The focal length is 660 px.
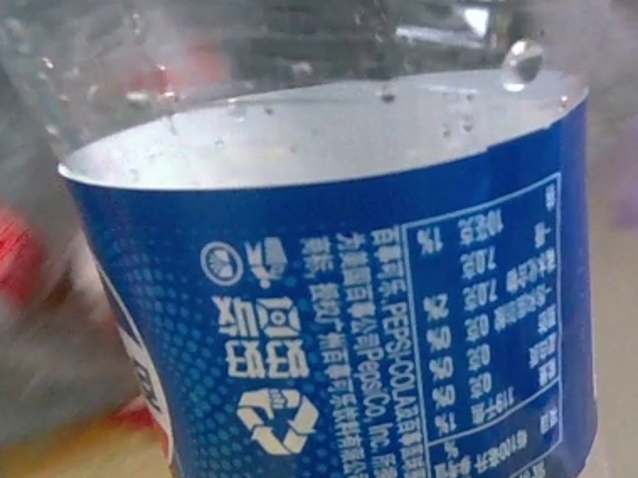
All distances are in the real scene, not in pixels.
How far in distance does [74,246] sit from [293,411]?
244 mm

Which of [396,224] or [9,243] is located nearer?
[396,224]

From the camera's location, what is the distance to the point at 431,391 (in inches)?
2.31

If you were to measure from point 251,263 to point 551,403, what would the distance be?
1.36 inches

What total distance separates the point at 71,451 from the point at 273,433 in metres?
0.219

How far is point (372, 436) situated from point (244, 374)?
0.013 m

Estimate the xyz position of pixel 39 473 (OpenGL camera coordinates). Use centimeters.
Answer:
(-9.9, -8.4, -24.3)

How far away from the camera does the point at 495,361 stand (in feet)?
0.198

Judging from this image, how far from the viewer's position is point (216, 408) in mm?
61

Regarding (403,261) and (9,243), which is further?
(9,243)

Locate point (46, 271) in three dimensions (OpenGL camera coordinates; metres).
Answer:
(-0.109, -0.014, -0.283)

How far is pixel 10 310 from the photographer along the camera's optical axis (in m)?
0.280

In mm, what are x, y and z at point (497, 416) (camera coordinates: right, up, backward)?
(17, -17, -62)

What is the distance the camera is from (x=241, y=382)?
0.059 meters

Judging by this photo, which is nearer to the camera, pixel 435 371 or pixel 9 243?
pixel 435 371

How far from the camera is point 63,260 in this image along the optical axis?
281mm

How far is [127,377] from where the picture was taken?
1.081 ft

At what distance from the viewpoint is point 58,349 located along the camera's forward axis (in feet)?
1.058

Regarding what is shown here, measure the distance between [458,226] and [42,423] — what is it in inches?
11.66

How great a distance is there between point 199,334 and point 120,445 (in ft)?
0.715

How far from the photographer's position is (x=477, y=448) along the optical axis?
6.2 cm
